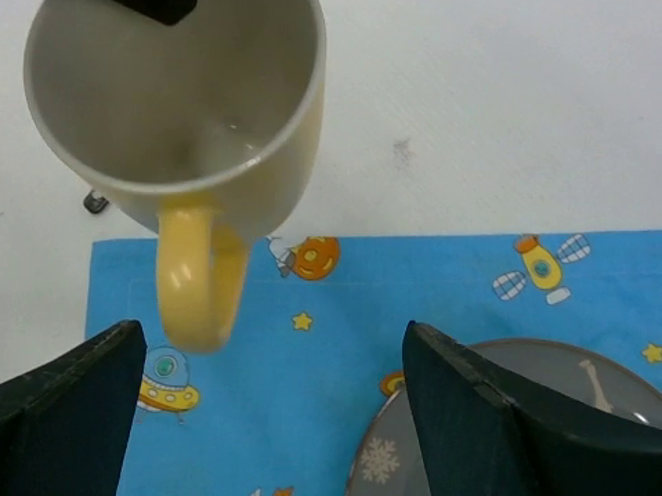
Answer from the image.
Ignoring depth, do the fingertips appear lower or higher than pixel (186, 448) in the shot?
Higher

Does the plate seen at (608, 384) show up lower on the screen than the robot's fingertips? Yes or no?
Yes

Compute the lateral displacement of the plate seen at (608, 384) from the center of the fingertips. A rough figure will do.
Right by 19cm

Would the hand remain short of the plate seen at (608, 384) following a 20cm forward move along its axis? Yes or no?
No

